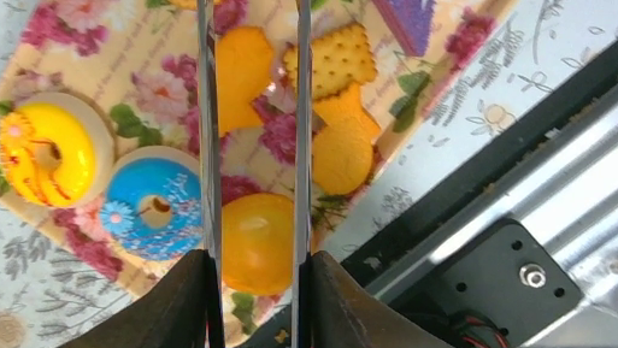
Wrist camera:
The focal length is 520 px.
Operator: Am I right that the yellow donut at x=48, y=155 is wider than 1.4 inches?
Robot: yes
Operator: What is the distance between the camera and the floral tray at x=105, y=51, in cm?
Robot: around 30.7 centimeters
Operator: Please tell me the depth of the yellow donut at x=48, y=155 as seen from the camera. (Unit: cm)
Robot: around 30.2 centimeters
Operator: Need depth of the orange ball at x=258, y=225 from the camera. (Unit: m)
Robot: around 0.290 meters
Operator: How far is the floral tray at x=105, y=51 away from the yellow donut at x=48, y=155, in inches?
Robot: around 2.8 inches
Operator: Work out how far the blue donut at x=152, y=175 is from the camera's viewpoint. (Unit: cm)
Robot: around 29.2 centimeters
